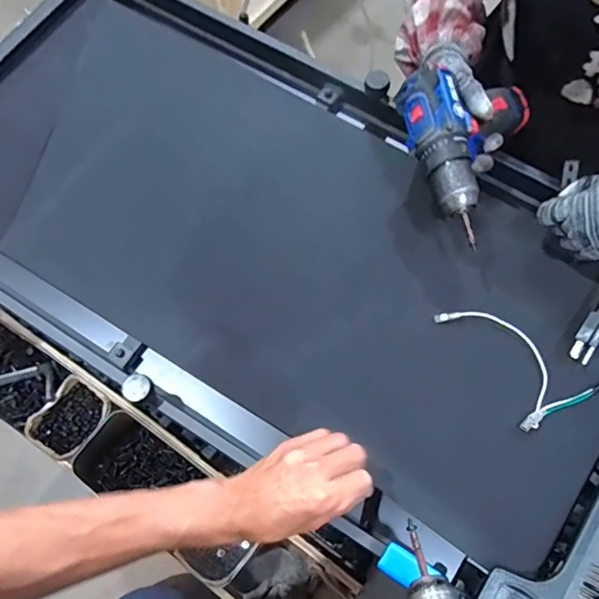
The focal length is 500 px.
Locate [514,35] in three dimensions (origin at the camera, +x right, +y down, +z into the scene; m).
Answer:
(0.271, -0.314, 0.686)

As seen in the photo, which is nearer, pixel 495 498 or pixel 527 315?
pixel 495 498

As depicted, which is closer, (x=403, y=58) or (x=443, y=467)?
(x=443, y=467)

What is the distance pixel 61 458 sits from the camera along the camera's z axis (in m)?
0.770

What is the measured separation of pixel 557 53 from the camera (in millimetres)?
637

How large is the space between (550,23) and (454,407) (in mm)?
447

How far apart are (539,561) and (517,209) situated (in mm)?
406

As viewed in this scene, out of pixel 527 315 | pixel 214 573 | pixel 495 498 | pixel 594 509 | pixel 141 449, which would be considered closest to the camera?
pixel 594 509

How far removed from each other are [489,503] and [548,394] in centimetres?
13.2

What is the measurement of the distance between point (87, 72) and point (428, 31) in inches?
17.88

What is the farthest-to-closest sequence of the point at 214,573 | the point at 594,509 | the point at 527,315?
the point at 214,573
the point at 527,315
the point at 594,509

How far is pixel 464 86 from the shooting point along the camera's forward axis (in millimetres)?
567

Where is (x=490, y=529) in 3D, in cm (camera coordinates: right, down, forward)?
(19.8, 24.1, 47.1)

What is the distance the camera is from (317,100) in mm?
733

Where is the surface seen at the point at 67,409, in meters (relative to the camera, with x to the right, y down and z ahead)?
(-0.387, 0.195, 0.840)

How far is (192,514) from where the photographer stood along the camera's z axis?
1.311 feet

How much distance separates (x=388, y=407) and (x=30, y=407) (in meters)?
0.629

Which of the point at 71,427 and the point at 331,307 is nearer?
the point at 331,307

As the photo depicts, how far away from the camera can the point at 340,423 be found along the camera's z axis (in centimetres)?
56.1

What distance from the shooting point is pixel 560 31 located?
2.024 feet

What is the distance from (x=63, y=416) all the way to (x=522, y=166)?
78.2cm

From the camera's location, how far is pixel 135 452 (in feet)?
2.635

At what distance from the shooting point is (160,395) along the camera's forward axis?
1.791 feet
